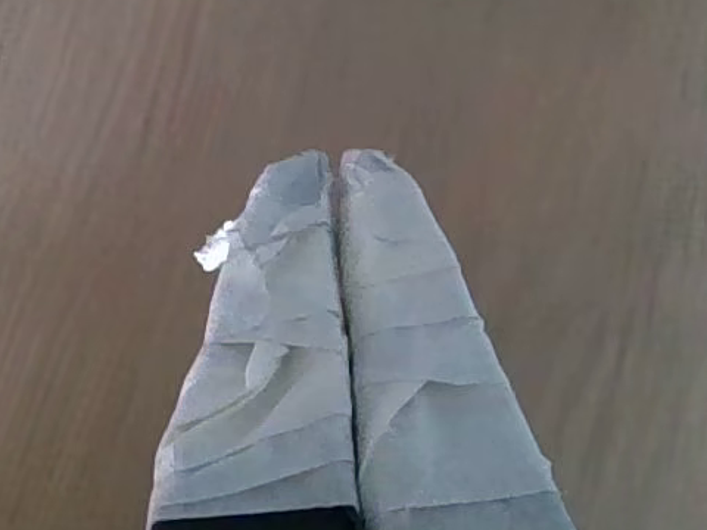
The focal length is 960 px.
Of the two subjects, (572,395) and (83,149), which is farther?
(572,395)

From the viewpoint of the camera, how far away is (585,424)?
0.656m

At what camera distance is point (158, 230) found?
47.5 centimetres

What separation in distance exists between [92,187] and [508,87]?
0.226 meters

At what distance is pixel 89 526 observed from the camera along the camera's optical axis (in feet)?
1.757

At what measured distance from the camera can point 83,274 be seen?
469 millimetres

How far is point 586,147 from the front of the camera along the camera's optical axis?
558mm

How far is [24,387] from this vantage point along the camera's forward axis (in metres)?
0.484

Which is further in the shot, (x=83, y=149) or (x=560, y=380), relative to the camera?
(x=560, y=380)

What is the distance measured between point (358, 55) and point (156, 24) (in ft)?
0.341

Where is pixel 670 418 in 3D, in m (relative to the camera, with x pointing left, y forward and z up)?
(-0.214, 0.686, -0.105)

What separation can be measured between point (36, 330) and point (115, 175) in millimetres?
91

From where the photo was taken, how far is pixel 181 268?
19.26 inches

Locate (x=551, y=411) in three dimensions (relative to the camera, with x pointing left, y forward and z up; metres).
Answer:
(-0.125, 0.637, -0.094)

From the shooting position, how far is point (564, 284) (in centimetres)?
59.5

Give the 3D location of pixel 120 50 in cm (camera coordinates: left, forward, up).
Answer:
(10.8, 42.9, 9.9)

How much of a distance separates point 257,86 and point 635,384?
34.4 cm

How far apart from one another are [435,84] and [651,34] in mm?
130

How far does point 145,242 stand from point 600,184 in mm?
267

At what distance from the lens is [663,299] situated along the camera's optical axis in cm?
63.3
